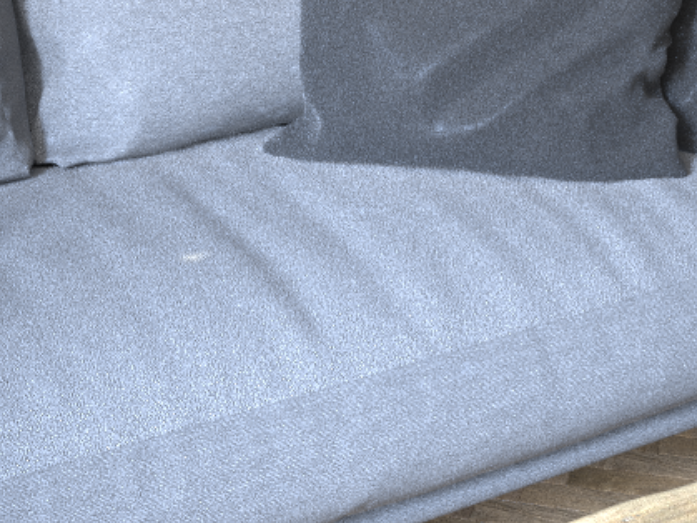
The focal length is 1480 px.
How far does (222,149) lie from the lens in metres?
1.88

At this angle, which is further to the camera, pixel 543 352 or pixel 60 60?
pixel 60 60

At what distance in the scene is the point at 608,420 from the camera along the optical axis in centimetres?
154

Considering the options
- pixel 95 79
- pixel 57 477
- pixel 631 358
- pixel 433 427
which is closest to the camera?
pixel 57 477

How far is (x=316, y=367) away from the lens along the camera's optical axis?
1439 mm

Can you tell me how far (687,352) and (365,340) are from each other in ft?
1.18

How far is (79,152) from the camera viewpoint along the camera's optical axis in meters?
1.84

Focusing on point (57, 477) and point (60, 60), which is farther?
point (60, 60)

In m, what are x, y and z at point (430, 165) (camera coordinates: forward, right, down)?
(1.75, 0.10, -0.11)

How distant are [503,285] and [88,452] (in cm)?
47

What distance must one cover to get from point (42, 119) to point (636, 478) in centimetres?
89

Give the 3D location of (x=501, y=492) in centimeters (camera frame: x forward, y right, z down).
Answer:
(154, 16, 24)

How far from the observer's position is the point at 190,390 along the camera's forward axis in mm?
1395

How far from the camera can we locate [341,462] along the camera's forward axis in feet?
4.60

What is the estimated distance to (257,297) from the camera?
1.50 metres

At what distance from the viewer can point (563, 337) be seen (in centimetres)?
153

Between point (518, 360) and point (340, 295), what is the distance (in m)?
0.19

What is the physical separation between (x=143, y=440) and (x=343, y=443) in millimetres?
188

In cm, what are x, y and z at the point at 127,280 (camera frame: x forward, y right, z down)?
(153, -23, 2)

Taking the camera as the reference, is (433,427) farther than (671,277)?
No

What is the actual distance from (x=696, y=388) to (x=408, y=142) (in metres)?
0.43

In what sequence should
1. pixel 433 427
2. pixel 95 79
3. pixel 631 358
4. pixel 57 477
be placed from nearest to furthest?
pixel 57 477 → pixel 433 427 → pixel 631 358 → pixel 95 79

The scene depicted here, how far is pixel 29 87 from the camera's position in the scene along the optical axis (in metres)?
1.91
